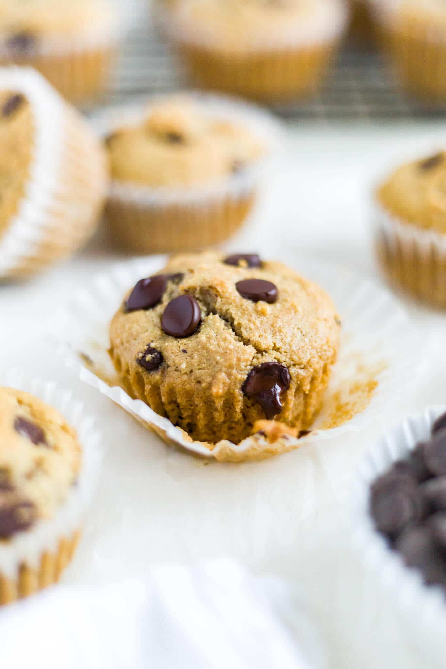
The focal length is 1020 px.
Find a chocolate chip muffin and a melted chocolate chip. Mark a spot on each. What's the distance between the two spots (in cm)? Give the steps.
Chocolate chip muffin: at (226, 344), depth ~ 28.7 cm
Melted chocolate chip: at (267, 386), depth ~ 28.2 cm
Offset across the image ~ 1.6 cm
Depth offset = 28.7 - 28.2 = 0.5 cm
Straight-line distance = sqrt(offset across the image**2 + depth offset**2) = sqrt(1.6**2 + 0.5**2) = 1.7 cm
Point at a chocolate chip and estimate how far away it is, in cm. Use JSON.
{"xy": [395, 503], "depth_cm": 24.5}
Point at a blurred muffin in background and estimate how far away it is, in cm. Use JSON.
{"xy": [183, 171], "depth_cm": 38.5}
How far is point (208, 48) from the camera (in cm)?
50.4
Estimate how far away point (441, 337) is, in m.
0.352
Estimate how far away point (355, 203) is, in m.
0.453
